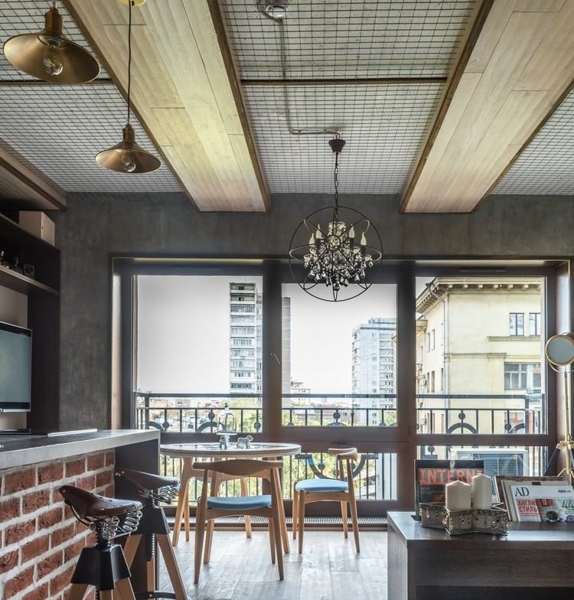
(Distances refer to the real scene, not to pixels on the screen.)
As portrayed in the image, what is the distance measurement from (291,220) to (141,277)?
139 cm

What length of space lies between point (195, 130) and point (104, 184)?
1833 mm

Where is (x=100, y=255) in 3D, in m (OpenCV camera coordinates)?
(-1.49, -0.36, 5.81)

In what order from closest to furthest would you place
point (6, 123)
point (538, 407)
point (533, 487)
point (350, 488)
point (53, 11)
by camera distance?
1. point (53, 11)
2. point (533, 487)
3. point (6, 123)
4. point (350, 488)
5. point (538, 407)

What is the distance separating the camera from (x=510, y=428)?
5.97 m

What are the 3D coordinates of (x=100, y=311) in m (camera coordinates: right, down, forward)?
(-1.48, 0.09, 5.77)

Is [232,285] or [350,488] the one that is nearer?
[350,488]

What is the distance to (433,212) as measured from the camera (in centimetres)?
576

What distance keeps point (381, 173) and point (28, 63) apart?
3.44m

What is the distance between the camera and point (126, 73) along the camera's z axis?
3.34 meters

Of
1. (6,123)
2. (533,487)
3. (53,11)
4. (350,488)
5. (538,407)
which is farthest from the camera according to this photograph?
(538,407)

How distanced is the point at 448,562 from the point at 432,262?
3.55 m

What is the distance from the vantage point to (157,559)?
342 centimetres

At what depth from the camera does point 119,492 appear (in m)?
3.38

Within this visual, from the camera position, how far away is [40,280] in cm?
582

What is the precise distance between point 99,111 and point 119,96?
272mm

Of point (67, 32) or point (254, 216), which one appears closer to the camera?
point (67, 32)

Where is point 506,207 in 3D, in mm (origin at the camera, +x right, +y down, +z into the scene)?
(1756, -745, 5809)

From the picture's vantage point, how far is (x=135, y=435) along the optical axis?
3145mm

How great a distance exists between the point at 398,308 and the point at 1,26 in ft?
12.7

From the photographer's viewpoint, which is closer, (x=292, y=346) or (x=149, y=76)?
(x=149, y=76)

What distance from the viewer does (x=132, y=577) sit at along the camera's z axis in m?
3.43

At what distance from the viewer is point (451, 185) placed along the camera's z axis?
4996 mm
